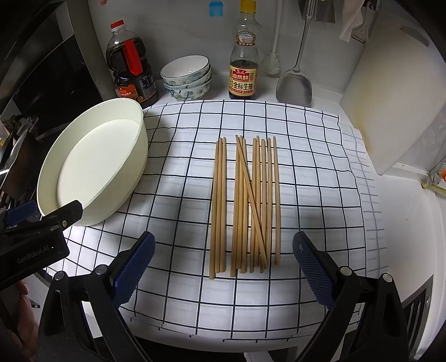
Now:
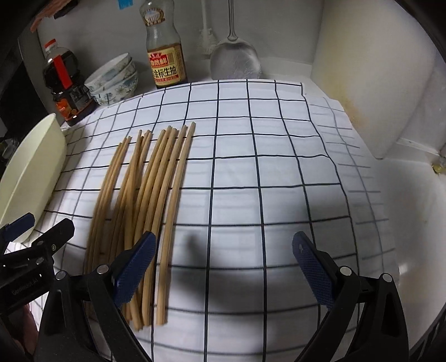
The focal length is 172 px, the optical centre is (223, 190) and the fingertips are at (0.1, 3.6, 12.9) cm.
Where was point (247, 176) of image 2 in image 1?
[312, 179]
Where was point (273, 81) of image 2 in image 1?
[321, 112]
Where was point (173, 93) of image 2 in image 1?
[252, 107]
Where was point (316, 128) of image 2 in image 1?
[345, 151]
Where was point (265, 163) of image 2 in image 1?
[320, 173]
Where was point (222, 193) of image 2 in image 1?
[301, 188]
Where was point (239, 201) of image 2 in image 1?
[310, 193]
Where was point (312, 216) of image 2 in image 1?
[343, 204]
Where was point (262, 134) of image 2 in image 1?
[316, 152]
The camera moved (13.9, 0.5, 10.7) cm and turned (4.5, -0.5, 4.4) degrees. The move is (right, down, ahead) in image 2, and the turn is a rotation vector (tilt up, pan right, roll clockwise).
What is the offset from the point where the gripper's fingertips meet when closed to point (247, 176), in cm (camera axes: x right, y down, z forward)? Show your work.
In image 1: (312, 179)
Lens distortion: too large to triangulate
Depth by eye ≈ 17.6 cm
Right of the camera = (x − centre x) × depth ÷ focal length = (247 − 223) × 17.6 ÷ 172 = 2.5 cm
Down from the camera = (y − centre y) × depth ÷ focal length = (176 − 190) × 17.6 ÷ 172 = -1.4 cm
From the fingertips = (right, down, depth) − fingertips = (2.5, -1.4, 17.6) − (0.1, 3.6, 12.9) = (2.4, -5.0, 4.7) cm
Would closing now pinch that exact spot? no
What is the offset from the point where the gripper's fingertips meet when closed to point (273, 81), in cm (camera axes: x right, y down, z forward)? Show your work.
In image 1: (321, 112)
Lens distortion: too large to triangulate
Depth by eye ≈ 23.6 cm
Right of the camera ≈ 8.3 cm
Down from the camera ≈ -18.0 cm
From the fingertips = (right, down, depth) − fingertips = (8.3, -18.0, 23.6) − (0.1, 3.6, 12.9) = (8.2, -21.6, 10.7) cm
Would closing now pinch that exact spot? no
